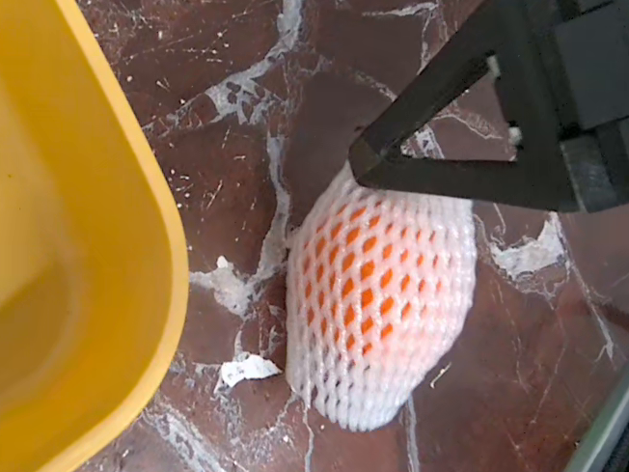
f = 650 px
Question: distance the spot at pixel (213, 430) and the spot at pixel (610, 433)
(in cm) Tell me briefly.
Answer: ~24.2 centimeters

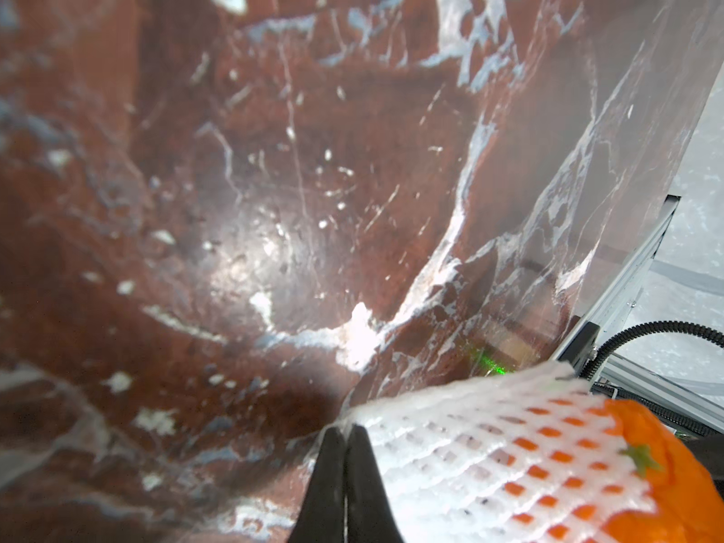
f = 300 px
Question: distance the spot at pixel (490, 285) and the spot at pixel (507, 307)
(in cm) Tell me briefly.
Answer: ~3.2 centimeters

